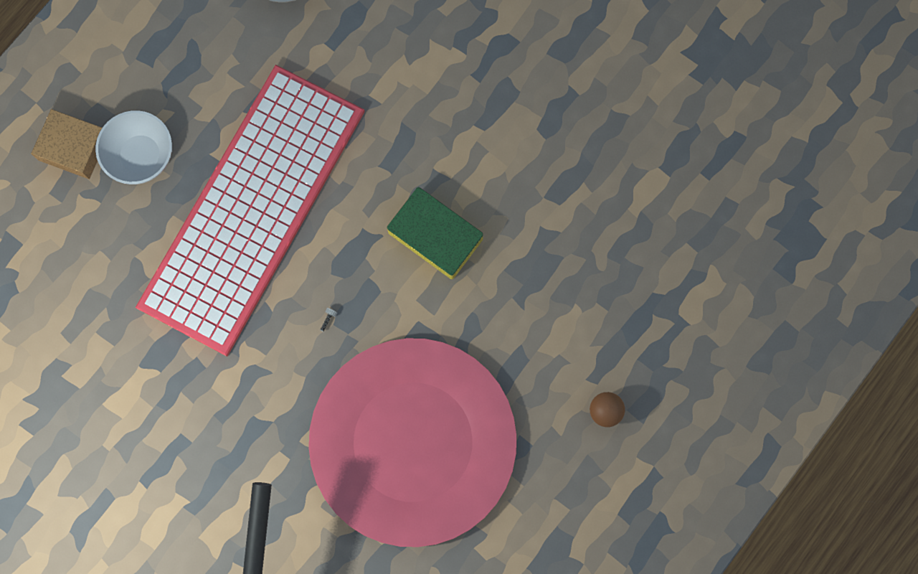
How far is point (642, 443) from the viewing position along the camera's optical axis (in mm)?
1640

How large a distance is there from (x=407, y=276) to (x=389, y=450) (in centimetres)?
21.8

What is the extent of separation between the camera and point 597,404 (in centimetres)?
161.1

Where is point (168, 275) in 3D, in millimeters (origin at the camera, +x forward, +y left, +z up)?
(1666, 361, 14)

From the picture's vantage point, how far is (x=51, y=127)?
1.685 metres

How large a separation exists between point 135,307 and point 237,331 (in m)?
0.131

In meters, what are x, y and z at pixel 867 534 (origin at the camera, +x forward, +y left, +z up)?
(2.437, -0.744, -0.452)

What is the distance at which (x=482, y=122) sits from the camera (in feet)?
5.632

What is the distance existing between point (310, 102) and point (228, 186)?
5.87 inches

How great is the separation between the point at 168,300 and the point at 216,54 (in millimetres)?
330

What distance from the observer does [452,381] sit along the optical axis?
1647mm

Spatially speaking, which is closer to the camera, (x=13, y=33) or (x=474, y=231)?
(x=474, y=231)

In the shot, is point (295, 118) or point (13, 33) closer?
point (295, 118)

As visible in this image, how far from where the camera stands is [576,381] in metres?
1.655

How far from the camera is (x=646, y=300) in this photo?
167.3 cm

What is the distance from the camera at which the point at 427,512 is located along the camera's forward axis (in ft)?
5.308

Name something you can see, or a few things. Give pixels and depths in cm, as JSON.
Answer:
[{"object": "ball", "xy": [607, 409], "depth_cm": 160.5}, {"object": "bolt", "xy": [328, 318], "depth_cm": 166.1}]
